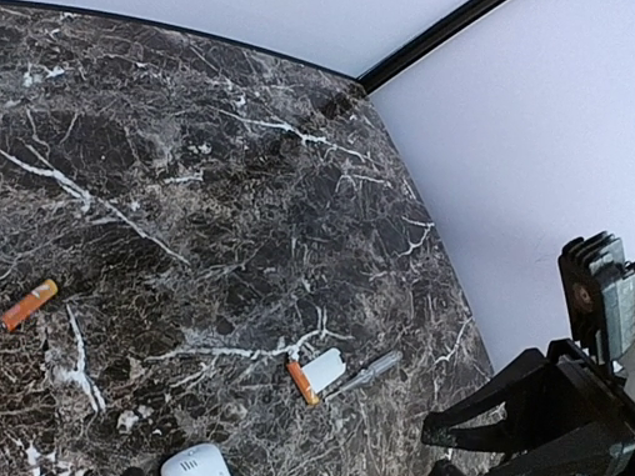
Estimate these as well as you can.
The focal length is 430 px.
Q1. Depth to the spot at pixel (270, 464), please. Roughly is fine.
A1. 30 centimeters

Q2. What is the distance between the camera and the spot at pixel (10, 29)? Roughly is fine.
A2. 27 centimeters

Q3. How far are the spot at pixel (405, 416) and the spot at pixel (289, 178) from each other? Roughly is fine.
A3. 30 centimeters

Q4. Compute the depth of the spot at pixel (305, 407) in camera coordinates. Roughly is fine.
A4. 35 centimeters

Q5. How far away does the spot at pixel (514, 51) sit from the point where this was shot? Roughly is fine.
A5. 68 centimeters

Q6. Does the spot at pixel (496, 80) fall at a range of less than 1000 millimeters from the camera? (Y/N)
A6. Y

